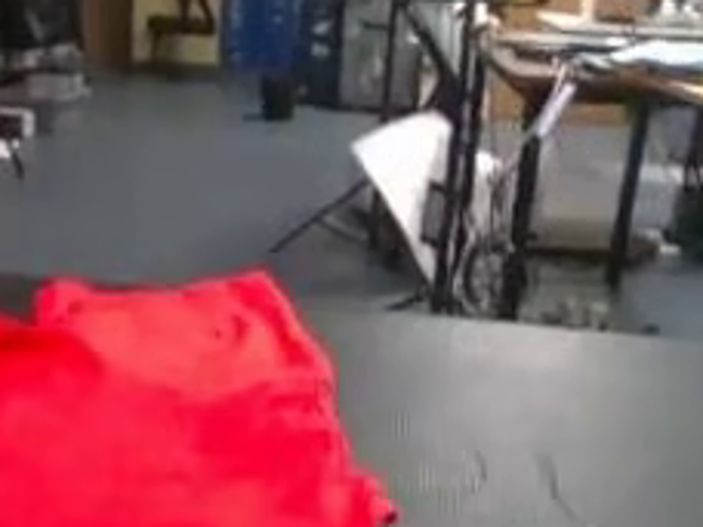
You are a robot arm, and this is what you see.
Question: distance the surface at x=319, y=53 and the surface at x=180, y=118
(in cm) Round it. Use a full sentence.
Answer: A straight line from the surface at x=319, y=53 to the surface at x=180, y=118 would be 127 centimeters long.

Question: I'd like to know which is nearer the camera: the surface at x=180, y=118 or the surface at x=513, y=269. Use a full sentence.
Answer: Of the surface at x=180, y=118 and the surface at x=513, y=269, the one in front from the camera's view is the surface at x=513, y=269.

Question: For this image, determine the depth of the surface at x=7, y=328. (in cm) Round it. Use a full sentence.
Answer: The distance between the camera and the surface at x=7, y=328 comes out to 47 centimeters.

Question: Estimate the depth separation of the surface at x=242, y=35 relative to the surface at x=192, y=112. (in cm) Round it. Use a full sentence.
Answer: From the camera, the surface at x=242, y=35 is more distant than the surface at x=192, y=112 by 145 centimeters.

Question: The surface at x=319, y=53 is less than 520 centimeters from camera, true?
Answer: no

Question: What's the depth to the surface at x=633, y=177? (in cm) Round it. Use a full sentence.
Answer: The range from the camera to the surface at x=633, y=177 is 340 centimeters.

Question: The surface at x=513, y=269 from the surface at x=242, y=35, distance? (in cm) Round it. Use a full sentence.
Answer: The straight-line distance between the surface at x=513, y=269 and the surface at x=242, y=35 is 559 centimeters.

